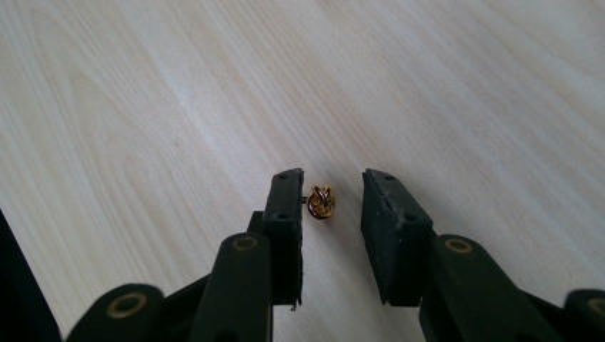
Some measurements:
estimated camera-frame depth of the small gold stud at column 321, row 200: 11.2cm
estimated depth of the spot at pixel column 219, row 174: 12.8cm
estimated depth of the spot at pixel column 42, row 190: 14.5cm
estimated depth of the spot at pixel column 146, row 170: 13.5cm
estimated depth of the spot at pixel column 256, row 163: 12.5cm
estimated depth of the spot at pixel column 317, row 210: 11.3cm
